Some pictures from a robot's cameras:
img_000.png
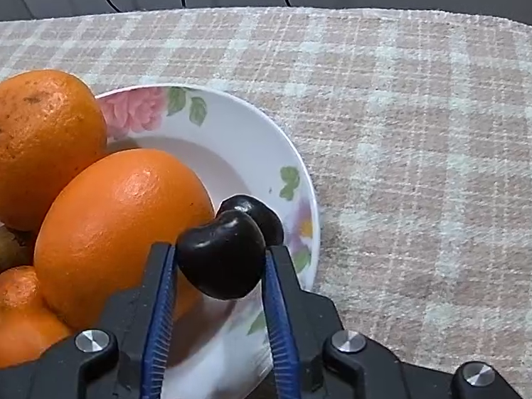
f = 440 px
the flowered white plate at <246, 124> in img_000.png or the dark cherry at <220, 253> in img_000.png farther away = The flowered white plate.
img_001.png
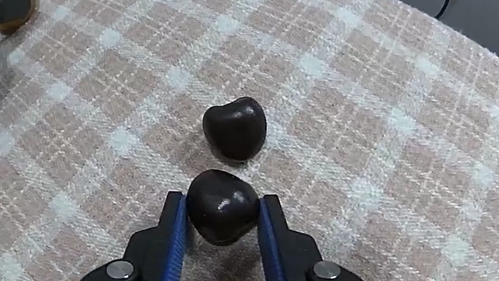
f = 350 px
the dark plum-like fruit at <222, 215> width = 2.4 cm.
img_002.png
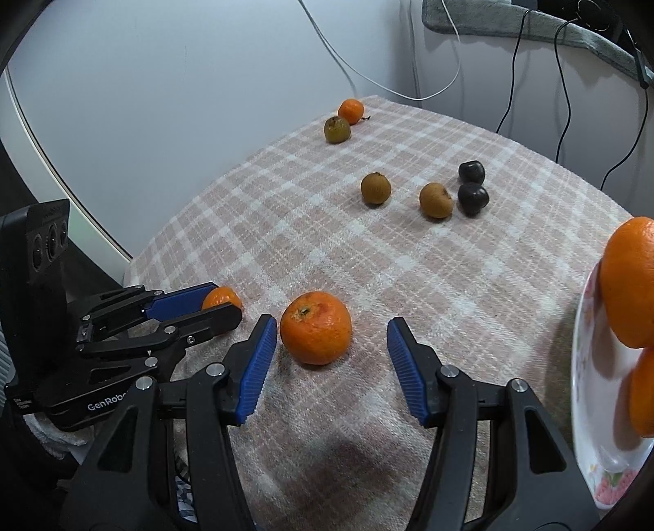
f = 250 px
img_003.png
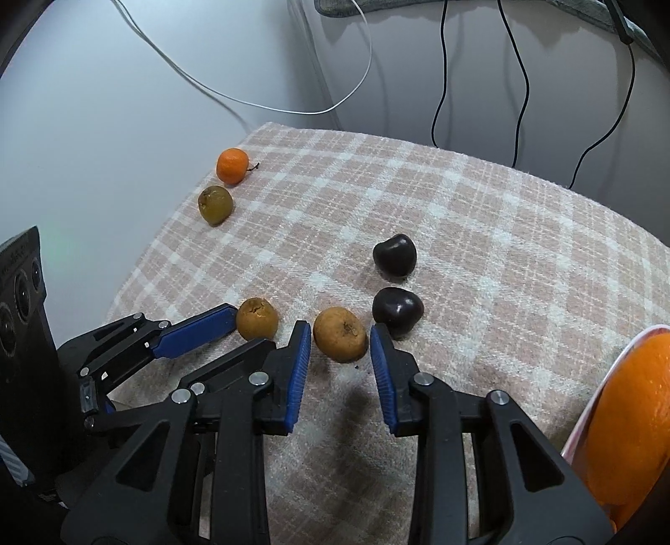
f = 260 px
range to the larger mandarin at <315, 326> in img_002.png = 11.8 cm.
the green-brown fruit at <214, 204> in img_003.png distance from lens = 20.6 cm.
